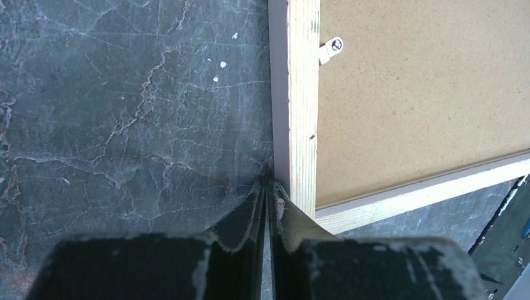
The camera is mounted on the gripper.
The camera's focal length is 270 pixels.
**Question:** The brown cardboard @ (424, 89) within 200 mm of the fingers' ends? Answer yes or no.
**Answer:** yes

